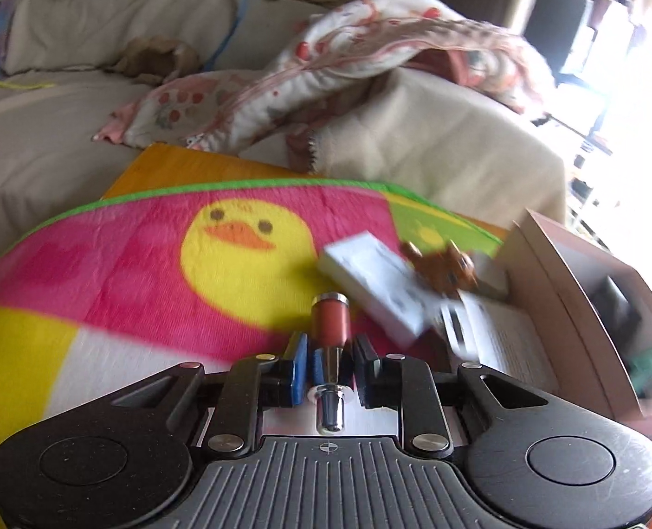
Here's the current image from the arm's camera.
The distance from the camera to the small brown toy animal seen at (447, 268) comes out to 20.5 centimetres.
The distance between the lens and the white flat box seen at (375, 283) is 20.2 centimetres.
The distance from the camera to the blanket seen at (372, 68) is 31.8 centimetres.
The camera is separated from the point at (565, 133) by 193.6 centimetres.
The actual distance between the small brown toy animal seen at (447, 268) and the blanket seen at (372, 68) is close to 23.7 centimetres.
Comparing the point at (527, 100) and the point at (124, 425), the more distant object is the point at (527, 100).
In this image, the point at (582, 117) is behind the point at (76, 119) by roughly 156.9 centimetres.
